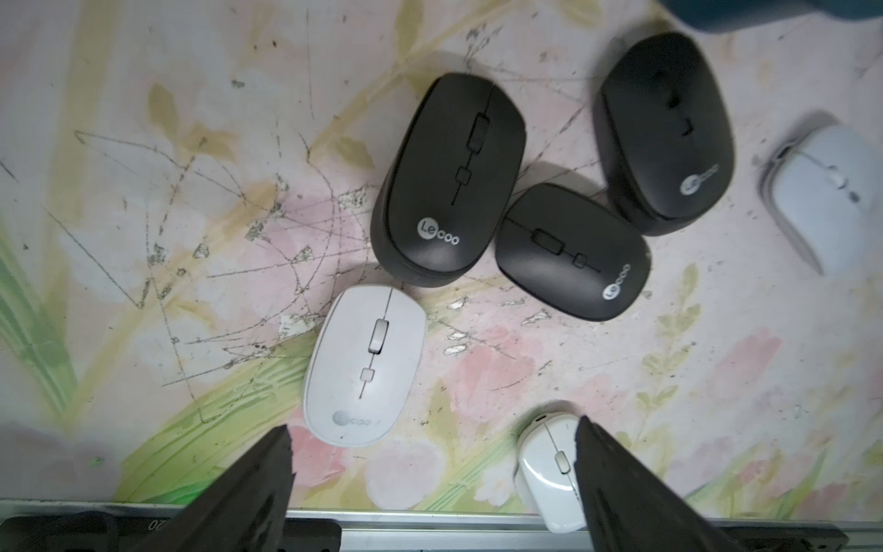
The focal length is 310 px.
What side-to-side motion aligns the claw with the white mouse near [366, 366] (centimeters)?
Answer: Roughly 3.6 centimeters left for the white mouse near [366, 366].
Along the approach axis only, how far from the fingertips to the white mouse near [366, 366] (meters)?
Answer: 0.061 meters more.
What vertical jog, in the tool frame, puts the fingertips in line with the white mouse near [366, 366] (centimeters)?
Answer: In gripper coordinates, the vertical correction needed to align with the white mouse near [366, 366] is 2.8 centimeters down.
